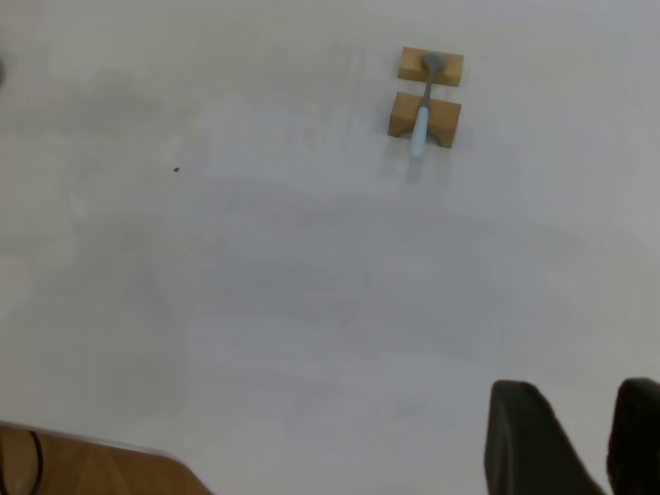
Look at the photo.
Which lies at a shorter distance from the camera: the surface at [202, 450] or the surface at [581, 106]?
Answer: The surface at [202, 450].
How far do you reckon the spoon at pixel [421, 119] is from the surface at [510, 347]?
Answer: 20.3 cm.
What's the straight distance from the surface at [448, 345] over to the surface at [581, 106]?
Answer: 28.2 cm.
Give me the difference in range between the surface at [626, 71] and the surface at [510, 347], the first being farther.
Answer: 14.1 cm.
